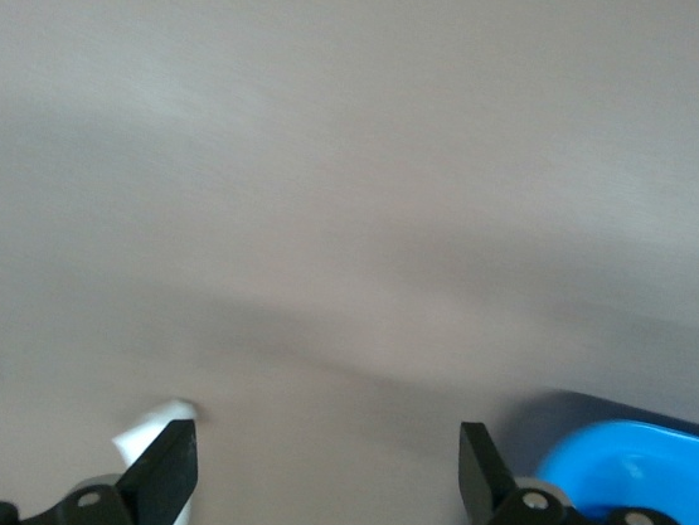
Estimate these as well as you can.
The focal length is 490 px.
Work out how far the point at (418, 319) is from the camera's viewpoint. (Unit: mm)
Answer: 239 mm
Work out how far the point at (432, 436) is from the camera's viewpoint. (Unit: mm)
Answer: 248 mm
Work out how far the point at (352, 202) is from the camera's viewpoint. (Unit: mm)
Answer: 232 mm
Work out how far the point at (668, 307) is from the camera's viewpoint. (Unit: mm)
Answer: 229 mm
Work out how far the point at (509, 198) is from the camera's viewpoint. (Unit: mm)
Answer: 226 mm
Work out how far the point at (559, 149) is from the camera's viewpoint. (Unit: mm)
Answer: 221 mm
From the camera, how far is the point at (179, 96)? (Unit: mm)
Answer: 230 mm
